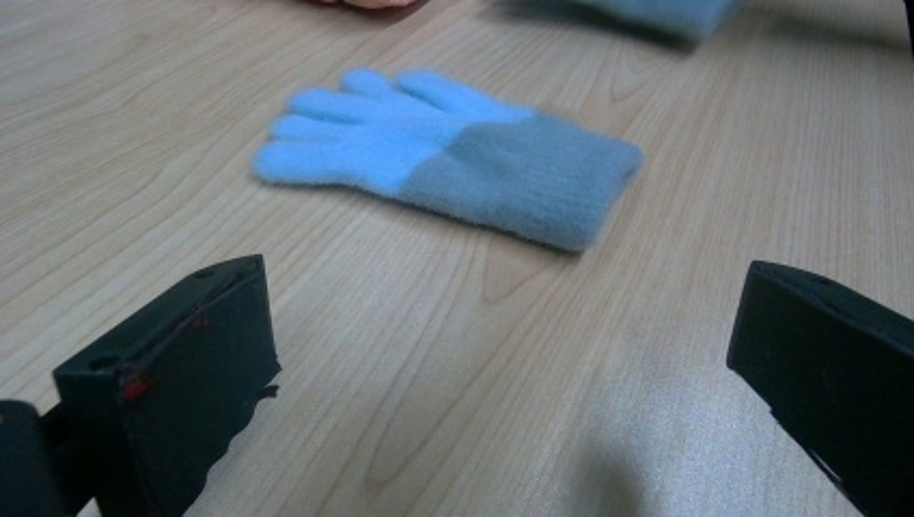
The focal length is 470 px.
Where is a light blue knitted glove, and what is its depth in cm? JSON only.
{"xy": [414, 138], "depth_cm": 17.0}
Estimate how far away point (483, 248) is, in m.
0.154
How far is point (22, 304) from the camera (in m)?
0.133
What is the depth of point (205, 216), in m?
0.158
